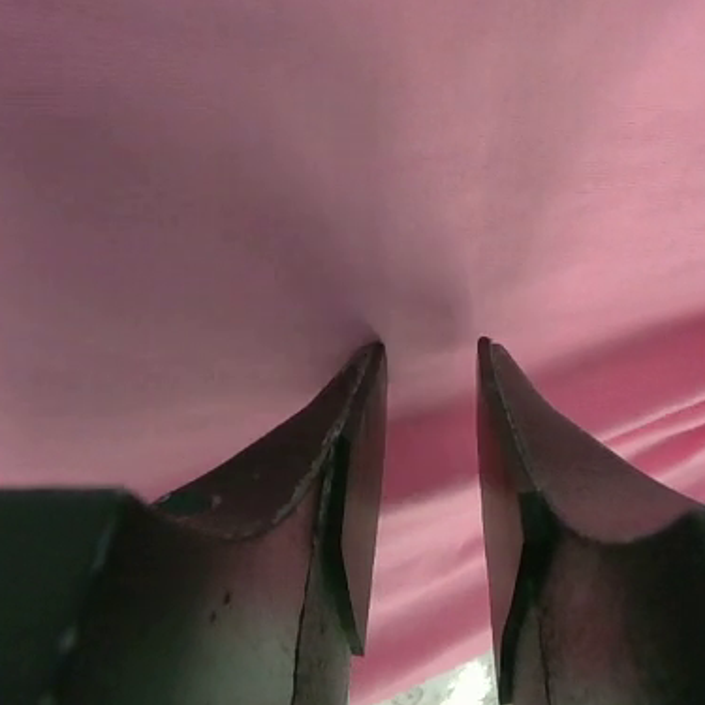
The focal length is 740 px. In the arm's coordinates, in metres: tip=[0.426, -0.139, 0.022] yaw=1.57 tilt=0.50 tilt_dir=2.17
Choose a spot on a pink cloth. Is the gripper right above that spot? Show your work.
Pink cloth: at (143, 173)
Where the gripper would land: (420, 348)
Offset right in the image: about -0.043 m
Offset up in the image: about 0.051 m
Image right, in the arm's axes = (cos(yaw), sin(yaw)) = (cos(1.57), sin(1.57)) = (0.001, 1.000)
Image up, in the arm's axes = (-sin(yaw), cos(yaw)) = (-1.000, 0.001)
Move = offset right * image right + offset up * image up = -0.043 * (0.001, 1.000) + 0.051 * (-1.000, 0.001) = (-0.051, -0.043) m
Target = tip + move = (0.426, -0.139) + (-0.051, -0.043) = (0.375, -0.182) m
Distance to move = sqrt((-0.051)^2 + (-0.043)^2) = 0.067 m
Lined up (within 0.02 m)? 0.067 >= 0.02, so no
